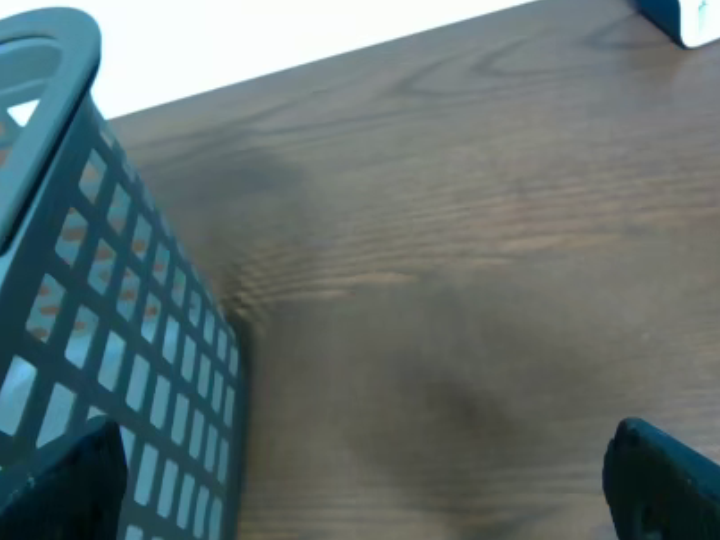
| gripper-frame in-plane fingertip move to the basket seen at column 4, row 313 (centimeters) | left: 11.3; down: 2.9 |
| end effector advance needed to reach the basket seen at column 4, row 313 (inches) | 3.3 |
